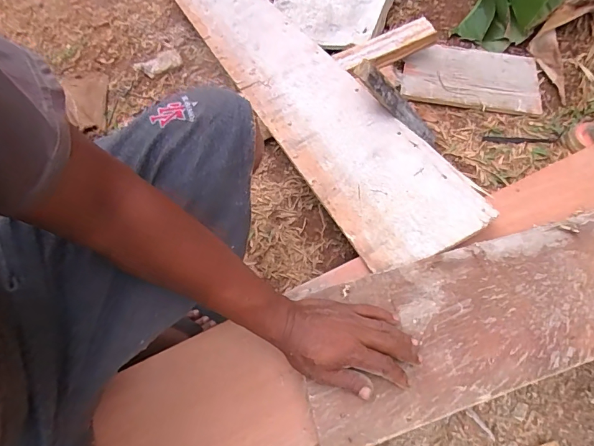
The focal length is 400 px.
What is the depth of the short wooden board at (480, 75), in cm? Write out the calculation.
Edge pixels: (401, 74), (540, 92)
True size ≈ 31.9 cm
Size in the image = sqrt((540 - 401)^2 + (92 - 74)^2) = 140 px
Depth = focal length * true size / size in the image = 400 * 31.9 / 140 = 91.1 cm
